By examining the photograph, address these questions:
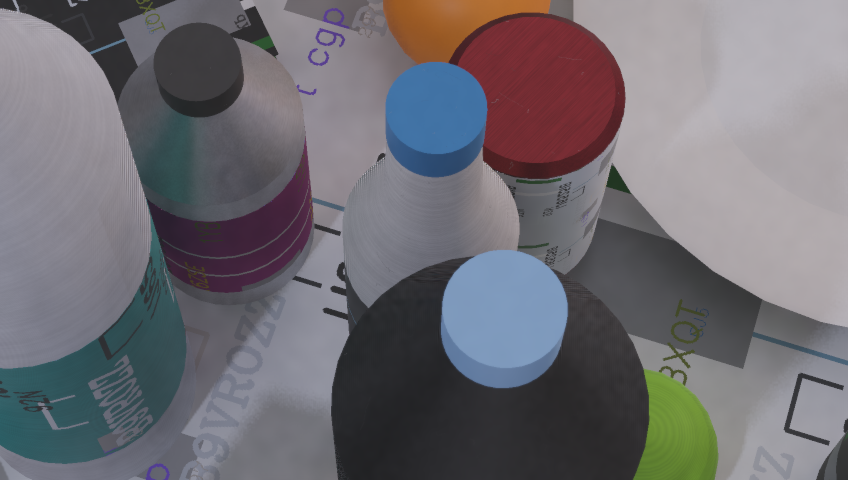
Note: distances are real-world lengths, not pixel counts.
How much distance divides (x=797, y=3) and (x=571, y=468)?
39.3cm

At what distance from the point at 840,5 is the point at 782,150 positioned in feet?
0.246

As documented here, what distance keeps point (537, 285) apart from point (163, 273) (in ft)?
0.769

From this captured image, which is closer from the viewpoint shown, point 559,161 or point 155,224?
point 559,161

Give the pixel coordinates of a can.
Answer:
(548, 125)

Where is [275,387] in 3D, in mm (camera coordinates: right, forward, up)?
(-59, 785, -59)

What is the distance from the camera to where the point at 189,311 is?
0.797m

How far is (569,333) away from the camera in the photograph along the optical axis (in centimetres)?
49.9

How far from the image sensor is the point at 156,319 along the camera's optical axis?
67.3 centimetres

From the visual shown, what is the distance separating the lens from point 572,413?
0.501 meters

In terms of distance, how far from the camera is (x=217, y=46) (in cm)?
67.2

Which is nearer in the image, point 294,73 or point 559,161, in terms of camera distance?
point 559,161

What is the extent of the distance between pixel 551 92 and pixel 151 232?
0.507 ft

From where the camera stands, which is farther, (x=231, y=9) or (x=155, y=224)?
(x=231, y=9)

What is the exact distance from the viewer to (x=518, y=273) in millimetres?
472

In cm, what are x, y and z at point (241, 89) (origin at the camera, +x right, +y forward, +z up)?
(-6.3, 68.0, 5.2)

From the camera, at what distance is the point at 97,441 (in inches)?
28.09

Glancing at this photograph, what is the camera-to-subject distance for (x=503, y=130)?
0.694m
